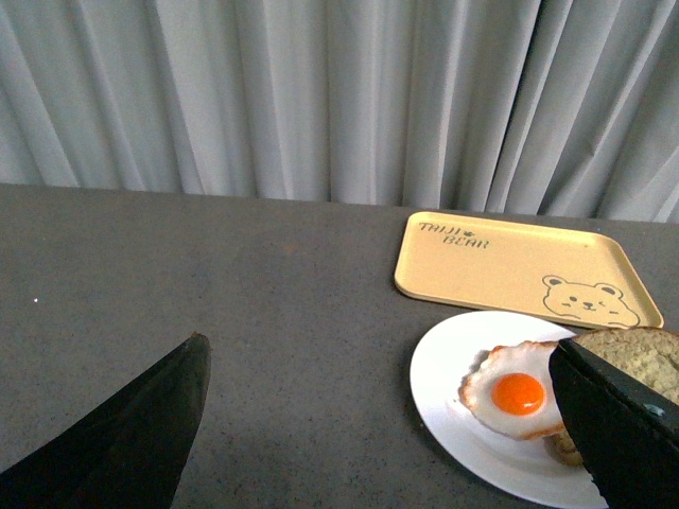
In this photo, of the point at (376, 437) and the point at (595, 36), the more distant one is the point at (595, 36).
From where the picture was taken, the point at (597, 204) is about 72.3 centimeters away.
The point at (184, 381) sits 8.5 centimeters from the camera.
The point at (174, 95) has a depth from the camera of 64.6 centimeters.
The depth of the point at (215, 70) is 65.6 centimeters.
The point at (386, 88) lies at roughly 65.0 centimeters from the camera.
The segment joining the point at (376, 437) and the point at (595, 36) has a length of 56.4 centimeters.
